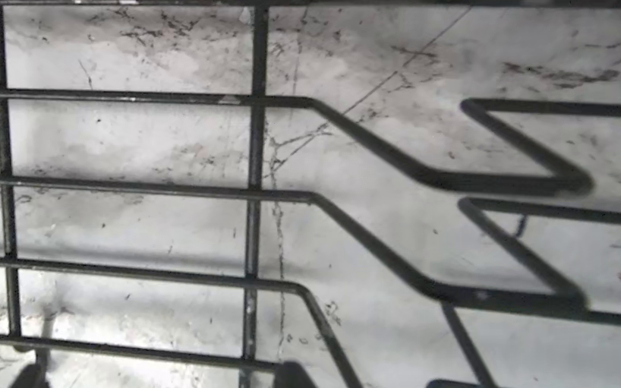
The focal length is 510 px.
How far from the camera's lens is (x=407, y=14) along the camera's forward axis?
0.162m

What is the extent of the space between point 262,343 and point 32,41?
12.6 centimetres

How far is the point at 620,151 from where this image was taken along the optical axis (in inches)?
7.15

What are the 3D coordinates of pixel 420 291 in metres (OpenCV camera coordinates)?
(0.032, 0.028, 0.188)

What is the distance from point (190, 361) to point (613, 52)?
6.22 inches

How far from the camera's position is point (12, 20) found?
146 millimetres

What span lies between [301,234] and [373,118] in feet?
0.138

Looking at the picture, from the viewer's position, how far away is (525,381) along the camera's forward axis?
0.201 m

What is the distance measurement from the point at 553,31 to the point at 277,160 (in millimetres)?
86

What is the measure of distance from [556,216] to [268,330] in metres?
0.095

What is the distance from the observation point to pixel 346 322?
189 millimetres

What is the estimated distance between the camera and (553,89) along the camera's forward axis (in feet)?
0.570

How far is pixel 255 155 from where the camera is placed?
0.167 metres

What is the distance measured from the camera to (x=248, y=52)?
0.522ft

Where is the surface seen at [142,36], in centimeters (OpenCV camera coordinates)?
(-5.4, -4.7, 15.3)

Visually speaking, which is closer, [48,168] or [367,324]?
[48,168]

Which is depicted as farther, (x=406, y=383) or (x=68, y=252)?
(x=406, y=383)

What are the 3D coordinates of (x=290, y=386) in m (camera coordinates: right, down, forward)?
(-0.005, 0.030, 0.094)

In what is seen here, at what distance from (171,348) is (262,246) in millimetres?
50

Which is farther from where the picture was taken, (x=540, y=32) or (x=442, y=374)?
(x=442, y=374)

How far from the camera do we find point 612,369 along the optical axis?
0.663ft
